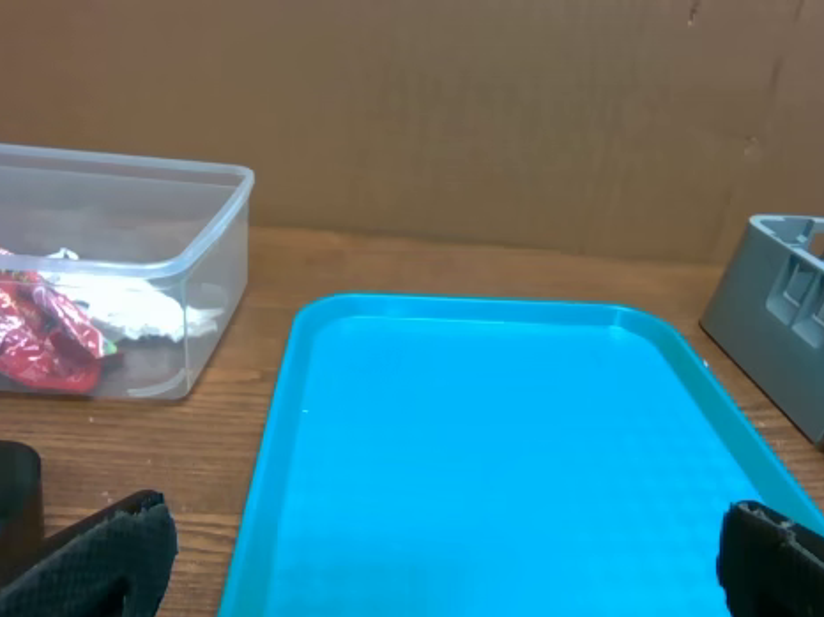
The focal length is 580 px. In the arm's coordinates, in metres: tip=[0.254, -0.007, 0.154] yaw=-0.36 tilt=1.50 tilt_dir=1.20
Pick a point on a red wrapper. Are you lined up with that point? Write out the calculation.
Red wrapper: at (9, 326)
Spot straight below the gripper: below the image
Offset right in the image ~ -0.228 m
Offset up in the image ~ 0.200 m
Image right, in the arm's axes = (cos(yaw), sin(yaw)) = (cos(-0.36), sin(-0.36)) = (0.936, -0.352)
Image up, in the arm's axes = (-sin(yaw), cos(yaw)) = (0.352, 0.936)
Move = offset right * image right + offset up * image up = -0.228 * (0.936, -0.352) + 0.200 * (0.352, 0.936) = (-0.143, 0.267) m
New position = tip + move = (0.254, -0.007) + (-0.143, 0.267) = (0.111, 0.260) m
Length of the move = sqrt((-0.143)**2 + 0.267**2) = 0.303 m
Lined up (within 0.02 m)? 0.303 >= 0.02, so no
